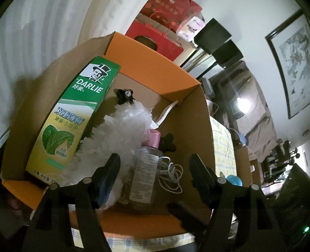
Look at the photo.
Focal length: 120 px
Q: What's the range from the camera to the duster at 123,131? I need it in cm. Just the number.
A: 14.4
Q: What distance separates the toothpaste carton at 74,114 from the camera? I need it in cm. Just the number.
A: 13.7
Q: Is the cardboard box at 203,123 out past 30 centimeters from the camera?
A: No
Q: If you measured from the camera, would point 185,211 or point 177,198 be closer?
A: point 185,211
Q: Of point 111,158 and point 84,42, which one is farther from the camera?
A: point 84,42
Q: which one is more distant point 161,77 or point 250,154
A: point 250,154
